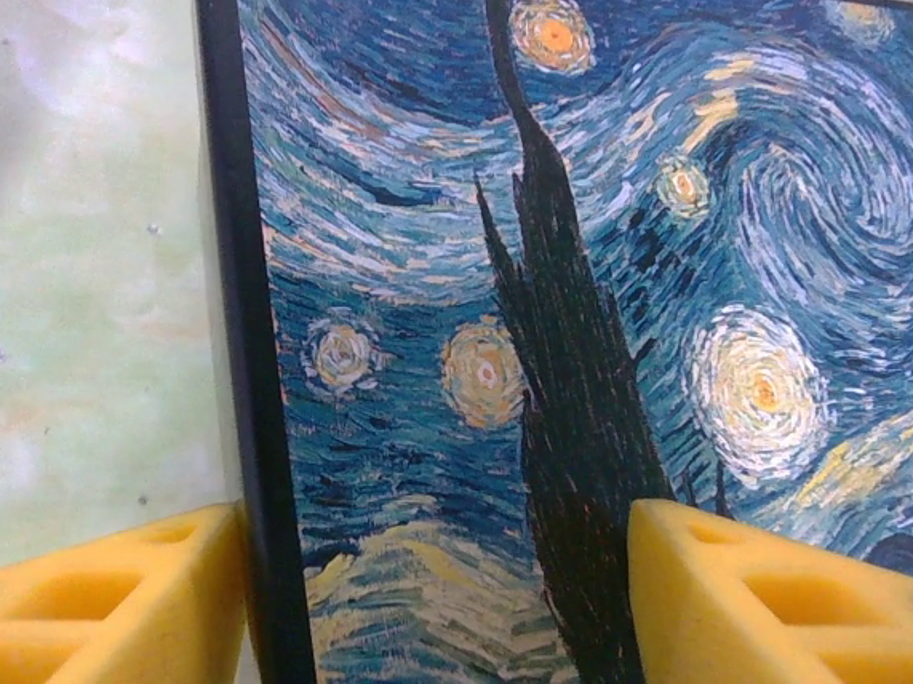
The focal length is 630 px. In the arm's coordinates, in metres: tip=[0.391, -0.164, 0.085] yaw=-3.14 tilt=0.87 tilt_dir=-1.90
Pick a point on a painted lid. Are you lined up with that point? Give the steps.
Painted lid: pixel (590, 235)
Going straight down, the gripper lands at: (437, 496)
Gap right in the image ≈ 0.020 m
Gap up in the image ≈ 0.040 m
Image right, in the arm's axes = (cos(yaw), sin(yaw)) = (cos(-3.14), sin(-3.14)) = (-1.000, -0.002)
Image up, in the arm's axes = (-sin(yaw), cos(yaw)) = (0.002, -1.000)
Move = gap right * image right + gap up * image up = 0.020 * (-1.000, -0.002) + 0.040 * (0.002, -1.000) = (-0.020, -0.040) m
Goal = tip + move = (0.391, -0.164) + (-0.020, -0.040) = (0.371, -0.204) m
Distance to move = sqrt((-0.020)^2 + (-0.040)^2) = 0.045 m
Lined up (within 0.02 m)? 0.045 >= 0.02, so no
